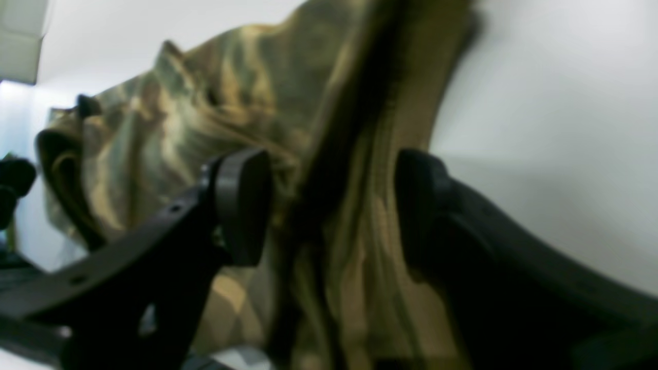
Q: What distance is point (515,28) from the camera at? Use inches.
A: 3.9 inches
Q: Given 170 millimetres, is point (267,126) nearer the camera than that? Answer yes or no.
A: yes
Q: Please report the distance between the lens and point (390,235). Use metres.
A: 0.105 metres
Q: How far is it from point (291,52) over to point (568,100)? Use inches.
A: 4.4 inches
